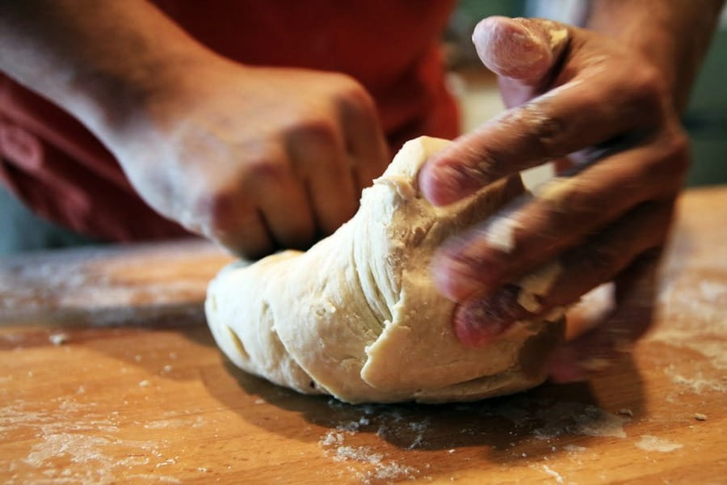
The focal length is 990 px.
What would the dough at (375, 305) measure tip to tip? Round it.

20 cm

